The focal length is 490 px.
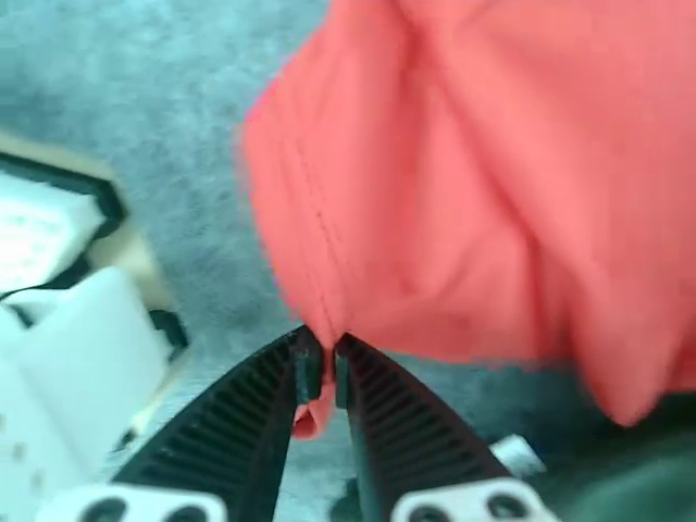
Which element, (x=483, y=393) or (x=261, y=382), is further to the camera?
(x=483, y=393)

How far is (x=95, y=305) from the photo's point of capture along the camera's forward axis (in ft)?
0.503

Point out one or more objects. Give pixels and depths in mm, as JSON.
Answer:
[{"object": "red shirt", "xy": [489, 196], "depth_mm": 142}]

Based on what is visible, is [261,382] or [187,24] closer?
[261,382]

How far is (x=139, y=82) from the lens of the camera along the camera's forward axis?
0.473 feet

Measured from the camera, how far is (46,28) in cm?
13.9

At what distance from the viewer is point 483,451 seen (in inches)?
3.41

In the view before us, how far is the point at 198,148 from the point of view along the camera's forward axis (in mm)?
152

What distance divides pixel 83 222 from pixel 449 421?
124mm

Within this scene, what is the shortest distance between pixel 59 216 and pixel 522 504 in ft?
0.462

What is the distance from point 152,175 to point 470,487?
0.426ft

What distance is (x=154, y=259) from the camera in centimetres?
17.2

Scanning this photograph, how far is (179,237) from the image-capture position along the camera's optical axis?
0.551 ft

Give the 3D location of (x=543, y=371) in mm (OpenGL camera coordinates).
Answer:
(73, -42, -181)

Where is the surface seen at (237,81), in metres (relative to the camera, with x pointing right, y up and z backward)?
(-0.030, 0.050, -0.142)

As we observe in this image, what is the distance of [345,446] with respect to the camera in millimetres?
205

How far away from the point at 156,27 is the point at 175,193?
4.9 cm
